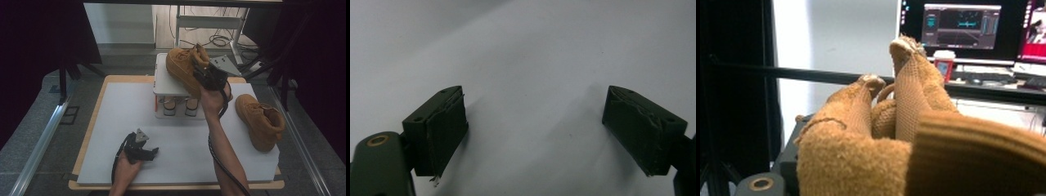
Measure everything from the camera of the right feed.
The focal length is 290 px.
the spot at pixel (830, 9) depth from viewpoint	1.6 meters
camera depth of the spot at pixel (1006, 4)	1.5 meters
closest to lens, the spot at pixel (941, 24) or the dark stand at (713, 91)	the dark stand at (713, 91)
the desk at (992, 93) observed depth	1.0 meters
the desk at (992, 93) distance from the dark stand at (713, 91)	1.2 meters
